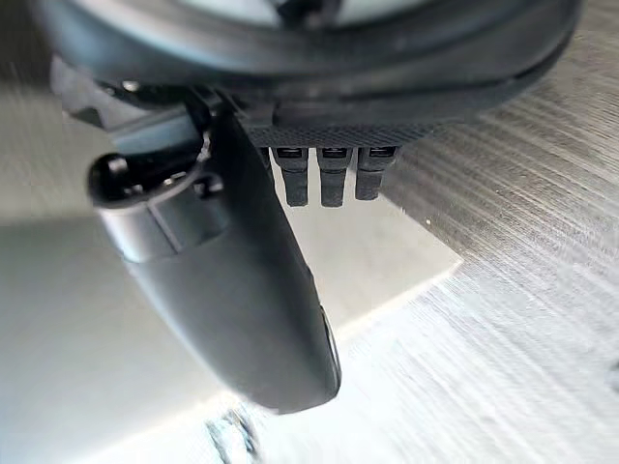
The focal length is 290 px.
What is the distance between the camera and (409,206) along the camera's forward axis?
0.717m

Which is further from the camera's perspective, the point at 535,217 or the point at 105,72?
the point at 535,217

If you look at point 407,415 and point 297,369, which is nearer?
point 297,369

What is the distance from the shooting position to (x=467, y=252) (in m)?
0.638

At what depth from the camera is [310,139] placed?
0.271 ft

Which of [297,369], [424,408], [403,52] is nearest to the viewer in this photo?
[403,52]

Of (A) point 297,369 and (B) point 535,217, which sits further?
(B) point 535,217

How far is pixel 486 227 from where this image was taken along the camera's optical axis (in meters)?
0.598

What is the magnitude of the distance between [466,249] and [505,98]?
0.655m

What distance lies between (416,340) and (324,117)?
0.837 metres

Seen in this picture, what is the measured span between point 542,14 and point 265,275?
62 mm

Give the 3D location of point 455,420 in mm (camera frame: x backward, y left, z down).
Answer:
(-748, -358, 469)

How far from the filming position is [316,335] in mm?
68

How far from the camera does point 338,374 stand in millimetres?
86

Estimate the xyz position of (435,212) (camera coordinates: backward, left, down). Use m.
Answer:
(-0.673, -0.278, -0.056)

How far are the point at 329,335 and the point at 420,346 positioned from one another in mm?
802

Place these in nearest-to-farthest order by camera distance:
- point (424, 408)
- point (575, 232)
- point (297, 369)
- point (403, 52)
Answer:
point (403, 52), point (297, 369), point (575, 232), point (424, 408)

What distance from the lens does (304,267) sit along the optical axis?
2.64 inches

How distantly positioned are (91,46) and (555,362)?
0.767 m

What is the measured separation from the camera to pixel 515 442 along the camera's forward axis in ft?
2.121

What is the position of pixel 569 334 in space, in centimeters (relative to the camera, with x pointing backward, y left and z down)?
(-53.4, -46.7, 18.1)

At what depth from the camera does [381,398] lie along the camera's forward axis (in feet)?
3.021

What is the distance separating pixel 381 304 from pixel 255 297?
15.99 inches
